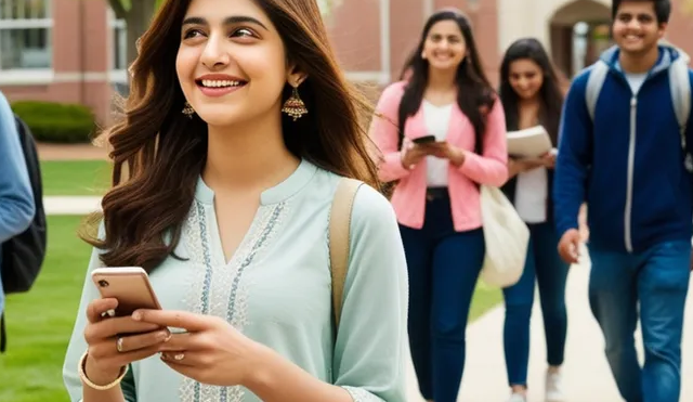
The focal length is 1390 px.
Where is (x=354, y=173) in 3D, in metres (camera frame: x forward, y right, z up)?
(2.73, 0.02, 0.05)

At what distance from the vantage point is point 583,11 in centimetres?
4606

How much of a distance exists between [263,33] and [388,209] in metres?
0.40

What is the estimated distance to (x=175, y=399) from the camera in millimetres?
2474

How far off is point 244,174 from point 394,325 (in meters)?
0.42

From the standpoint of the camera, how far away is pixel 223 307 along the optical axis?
96.6 inches

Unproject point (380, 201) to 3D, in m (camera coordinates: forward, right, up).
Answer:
(2.59, 0.06, 0.00)

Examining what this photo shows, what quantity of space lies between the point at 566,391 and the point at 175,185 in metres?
5.84

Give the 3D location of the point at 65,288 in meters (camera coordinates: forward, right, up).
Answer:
(11.89, -2.43, -0.76)

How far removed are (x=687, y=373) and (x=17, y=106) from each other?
32706mm

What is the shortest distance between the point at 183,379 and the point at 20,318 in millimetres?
8161

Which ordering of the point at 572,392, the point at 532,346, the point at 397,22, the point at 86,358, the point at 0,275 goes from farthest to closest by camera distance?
the point at 397,22, the point at 532,346, the point at 572,392, the point at 0,275, the point at 86,358

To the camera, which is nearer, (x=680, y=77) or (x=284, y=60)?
(x=284, y=60)

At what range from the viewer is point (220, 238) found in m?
2.57

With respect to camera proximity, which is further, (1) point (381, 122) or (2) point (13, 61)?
(2) point (13, 61)

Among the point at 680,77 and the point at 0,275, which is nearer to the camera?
the point at 0,275

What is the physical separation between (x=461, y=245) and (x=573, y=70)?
45.1m

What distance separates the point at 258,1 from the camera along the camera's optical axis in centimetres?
256

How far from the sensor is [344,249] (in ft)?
8.24

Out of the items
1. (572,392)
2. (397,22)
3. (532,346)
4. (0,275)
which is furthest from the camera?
(397,22)

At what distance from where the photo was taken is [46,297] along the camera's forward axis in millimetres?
11346

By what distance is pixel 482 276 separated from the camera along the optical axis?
702cm

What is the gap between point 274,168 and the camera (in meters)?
2.67
